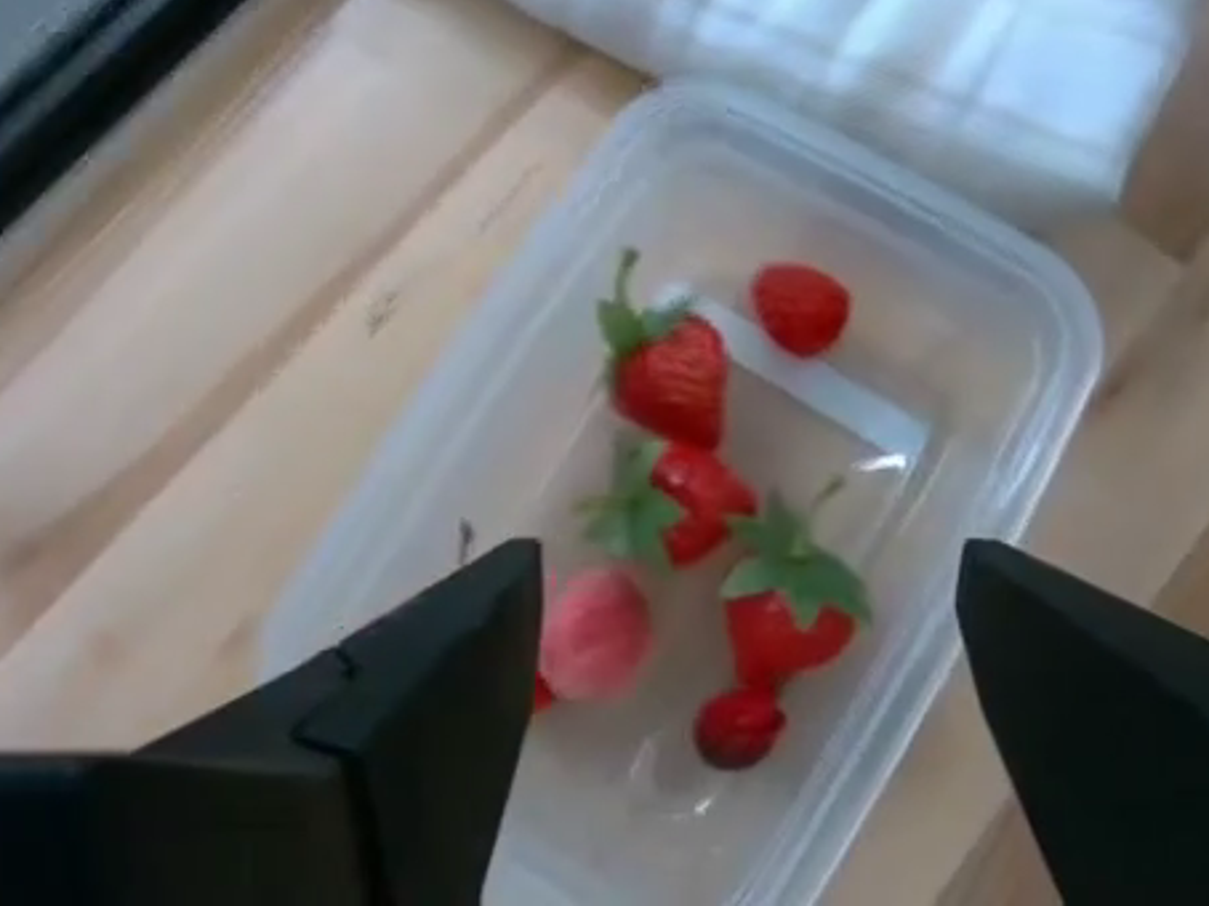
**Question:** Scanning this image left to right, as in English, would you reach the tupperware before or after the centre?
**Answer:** after

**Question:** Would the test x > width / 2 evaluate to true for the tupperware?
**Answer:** yes

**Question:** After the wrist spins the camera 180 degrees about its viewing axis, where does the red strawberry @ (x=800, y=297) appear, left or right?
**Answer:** left

